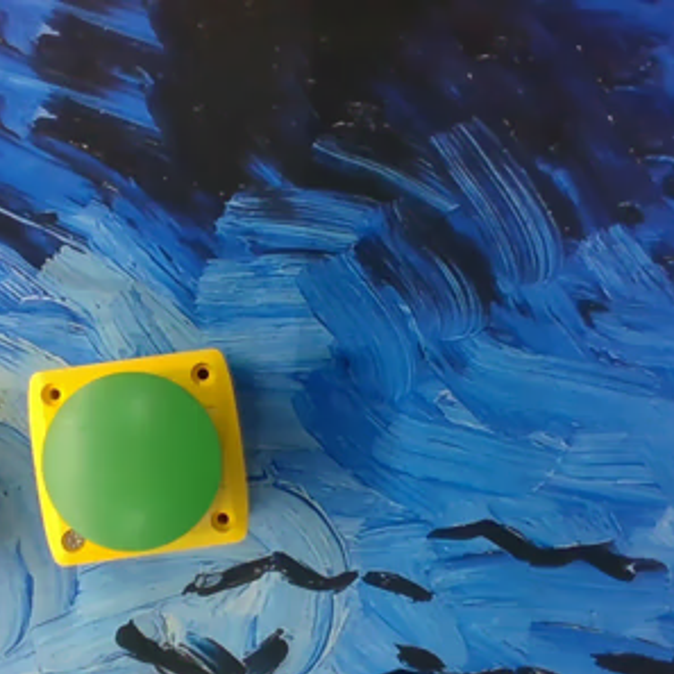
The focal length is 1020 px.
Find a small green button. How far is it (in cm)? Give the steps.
Pixel: (132, 443)
Endpoints: (44, 461), (221, 461)
Apparent span = 221 − 44 = 177 px
Physical span ≈ 5.9 cm
Distance = focal length × physical span ÷ apparent span = 1020 × 5.9 ÷ 177 = 34.0 cm
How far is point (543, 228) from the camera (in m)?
0.428
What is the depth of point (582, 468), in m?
0.428
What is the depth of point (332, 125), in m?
0.426
